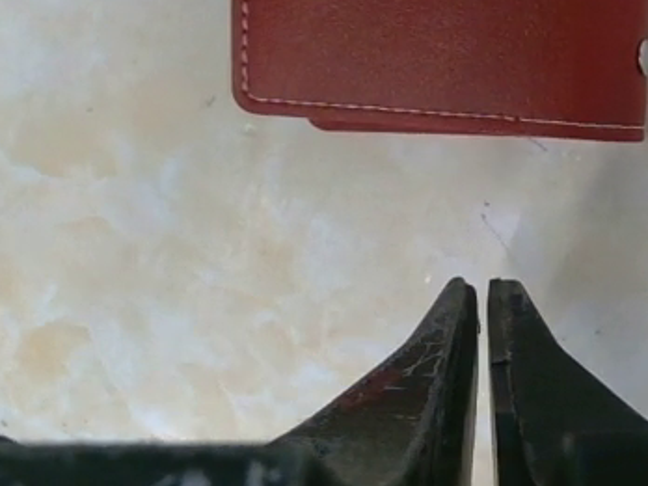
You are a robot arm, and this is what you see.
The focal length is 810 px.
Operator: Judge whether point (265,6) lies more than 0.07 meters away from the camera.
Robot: yes
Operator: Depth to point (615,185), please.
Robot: around 0.16 meters
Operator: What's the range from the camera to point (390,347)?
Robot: around 0.18 meters
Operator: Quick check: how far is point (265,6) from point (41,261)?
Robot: around 0.11 meters
